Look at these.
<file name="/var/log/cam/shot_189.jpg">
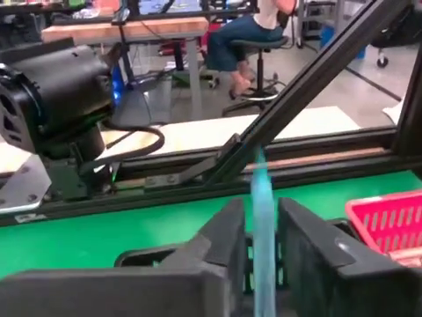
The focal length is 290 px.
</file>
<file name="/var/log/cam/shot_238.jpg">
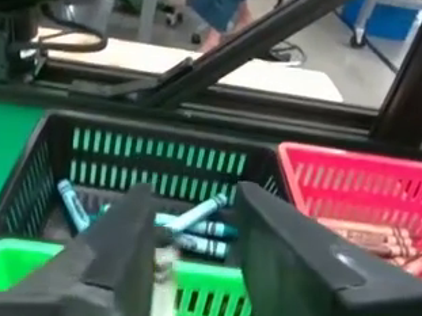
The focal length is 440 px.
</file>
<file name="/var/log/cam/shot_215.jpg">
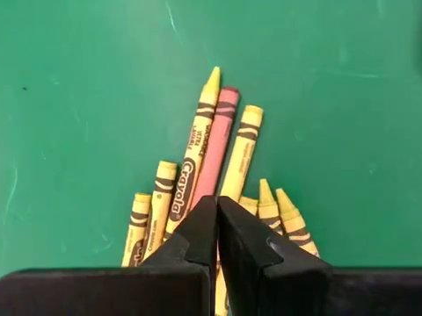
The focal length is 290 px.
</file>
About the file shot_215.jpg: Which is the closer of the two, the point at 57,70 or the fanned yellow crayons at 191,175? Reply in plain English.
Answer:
That's the fanned yellow crayons at 191,175.
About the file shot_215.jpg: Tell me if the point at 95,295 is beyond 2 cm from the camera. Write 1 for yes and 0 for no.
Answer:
1
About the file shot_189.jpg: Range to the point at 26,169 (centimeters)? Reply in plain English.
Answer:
Roughly 33 cm.
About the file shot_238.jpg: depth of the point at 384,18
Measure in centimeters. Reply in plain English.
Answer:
The camera is 312 cm from the point at 384,18.
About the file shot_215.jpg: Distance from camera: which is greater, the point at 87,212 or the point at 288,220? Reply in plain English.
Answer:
The point at 87,212, by depth.
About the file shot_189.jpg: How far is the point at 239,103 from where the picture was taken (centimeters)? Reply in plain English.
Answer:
Around 221 cm.
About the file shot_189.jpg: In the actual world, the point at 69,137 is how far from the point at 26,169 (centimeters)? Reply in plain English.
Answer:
That's roughly 11 cm.
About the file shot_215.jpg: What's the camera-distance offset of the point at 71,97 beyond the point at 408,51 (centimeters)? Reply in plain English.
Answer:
Close to 3 cm.
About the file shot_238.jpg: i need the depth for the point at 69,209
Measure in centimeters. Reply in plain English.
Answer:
Somewhere near 27 cm.
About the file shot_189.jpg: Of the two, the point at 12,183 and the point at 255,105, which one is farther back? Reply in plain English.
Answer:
Looks like the point at 255,105.
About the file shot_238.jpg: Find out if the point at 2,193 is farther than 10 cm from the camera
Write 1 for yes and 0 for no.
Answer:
1
